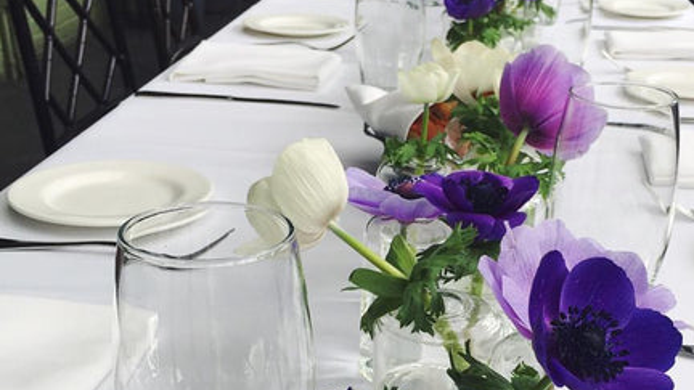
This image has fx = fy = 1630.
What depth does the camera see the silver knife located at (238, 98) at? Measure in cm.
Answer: 160 cm
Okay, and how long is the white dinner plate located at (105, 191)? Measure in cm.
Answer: 16 cm
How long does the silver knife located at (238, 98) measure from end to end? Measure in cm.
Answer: 20 cm
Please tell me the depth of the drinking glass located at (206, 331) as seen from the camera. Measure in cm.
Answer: 72 cm
